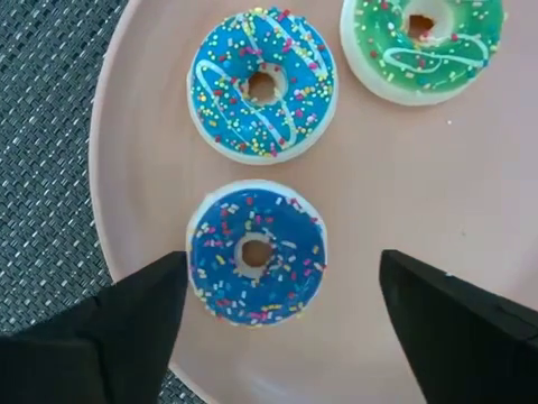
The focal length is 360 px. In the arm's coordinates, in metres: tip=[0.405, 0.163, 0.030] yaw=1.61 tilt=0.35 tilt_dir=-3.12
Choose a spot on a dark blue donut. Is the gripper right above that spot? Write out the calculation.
Dark blue donut: at (257, 255)
Going straight down, the gripper lands at: (285, 266)
Error right in the image ≈ -0.009 m
Error up in the image ≈ 0.002 m
Image right, in the arm's axes = (cos(yaw), sin(yaw)) = (cos(1.61), sin(1.61)) = (-0.039, 0.999)
Image up, in the arm's axes = (-sin(yaw), cos(yaw)) = (-0.999, -0.039)
Move = error right · image right + error up · image up = -0.009 · (-0.039, 0.999) + 0.002 · (-0.999, -0.039) = (-0.002, -0.009) m
Goal = tip + move = (0.405, 0.163) + (-0.002, -0.009) = (0.403, 0.154) m
Length of the move = √((-0.002)² + (-0.009)²) = 0.009 m
Lined up (within 0.02 m)? 0.009 < 0.02, so yes
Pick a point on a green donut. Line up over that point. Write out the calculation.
Green donut: at (421, 48)
Going straight down, the gripper lands at: (285, 266)
Error right in the image ≈ 0.043 m
Error up in the image ≈ 0.067 m
Image right, in the arm's axes = (cos(yaw), sin(yaw)) = (cos(1.61), sin(1.61)) = (-0.039, 0.999)
Image up, in the arm's axes = (-sin(yaw), cos(yaw)) = (-0.999, -0.039)
Move = error right · image right + error up · image up = 0.043 · (-0.039, 0.999) + 0.067 · (-0.999, -0.039) = (-0.069, 0.040) m
Goal = tip + move = (0.405, 0.163) + (-0.069, 0.040) = (0.336, 0.203) m
Length of the move = √((-0.069)² + 0.040²) = 0.080 m
Lined up before moving (within 0.02 m)? 0.080 ≥ 0.02, so no
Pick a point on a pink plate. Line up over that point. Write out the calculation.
Pink plate: at (520, 191)
Going straight down, the gripper lands at: (285, 266)
Error right in the image ≈ 0.087 m
Error up in the image ≈ 0.024 m
Image right, in the arm's axes = (cos(yaw), sin(yaw)) = (cos(1.61), sin(1.61)) = (-0.039, 0.999)
Image up, in the arm's axes = (-sin(yaw), cos(yaw)) = (-0.999, -0.039)
Move = error right · image right + error up · image up = 0.087 · (-0.039, 0.999) + 0.024 · (-0.999, -0.039) = (-0.027, 0.086) m
Goal = tip + move = (0.405, 0.163) + (-0.027, 0.086) = (0.378, 0.249) m
Length of the move = √((-0.027)² + 0.086²) = 0.090 m
Lined up before moving (within 0.02 m)? 0.090 ≥ 0.02, so no
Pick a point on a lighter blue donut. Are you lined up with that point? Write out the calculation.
Lighter blue donut: at (261, 83)
Going straight down, the gripper lands at: (285, 266)
Error right in the image ≈ -0.007 m
Error up in the image ≈ 0.059 m
Image right, in the arm's axes = (cos(yaw), sin(yaw)) = (cos(1.61), sin(1.61)) = (-0.039, 0.999)
Image up, in the arm's axes = (-sin(yaw), cos(yaw)) = (-0.999, -0.039)
Move = error right · image right + error up · image up = -0.007 · (-0.039, 0.999) + 0.059 · (-0.999, -0.039) = (-0.059, -0.009) m
Goal = tip + move = (0.405, 0.163) + (-0.059, -0.009) = (0.346, 0.154) m
Length of the move = √((-0.059)² + (-0.009)²) = 0.060 m
Lined up (within 0.02 m)? 0.060 ≥ 0.02, so no
